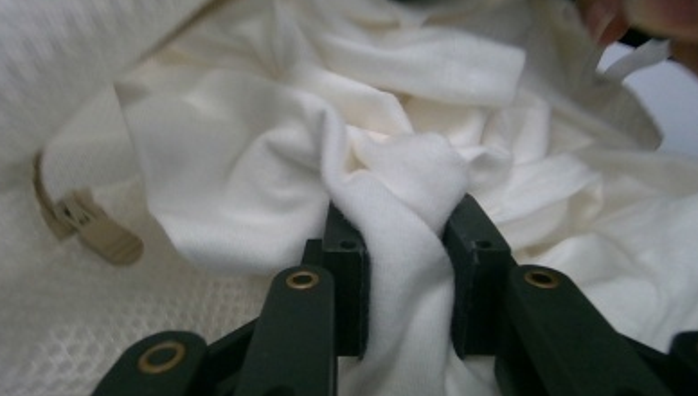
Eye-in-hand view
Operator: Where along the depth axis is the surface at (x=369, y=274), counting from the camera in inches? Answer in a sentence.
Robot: The surface at (x=369, y=274) has a depth from the camera of 3.1 inches.
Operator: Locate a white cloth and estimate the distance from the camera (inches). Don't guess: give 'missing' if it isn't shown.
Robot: (x=247, y=188), 3.7 inches
